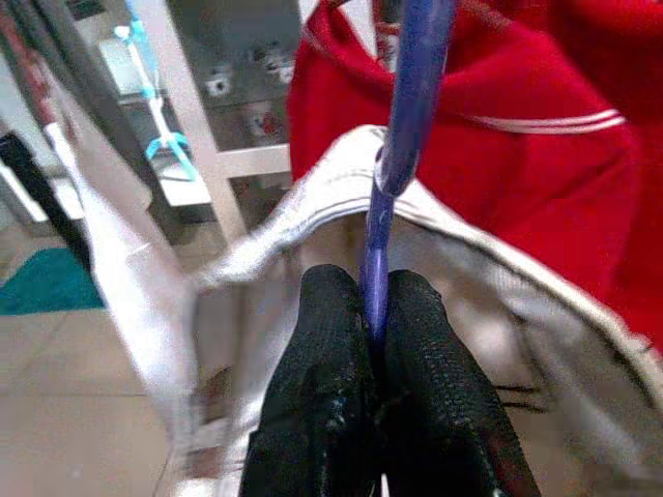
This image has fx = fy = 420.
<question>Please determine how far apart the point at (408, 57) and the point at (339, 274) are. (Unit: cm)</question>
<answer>Roughly 4.3 cm.</answer>
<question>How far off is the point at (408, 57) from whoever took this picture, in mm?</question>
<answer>Roughly 61 mm.</answer>
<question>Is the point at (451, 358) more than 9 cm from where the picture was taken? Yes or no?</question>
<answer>No</answer>
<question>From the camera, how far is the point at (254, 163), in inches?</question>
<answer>Depth: 37.0 in.</answer>
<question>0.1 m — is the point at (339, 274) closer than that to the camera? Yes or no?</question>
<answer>Yes</answer>
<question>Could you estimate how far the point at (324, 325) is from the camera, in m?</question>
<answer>I'd estimate 0.069 m.</answer>
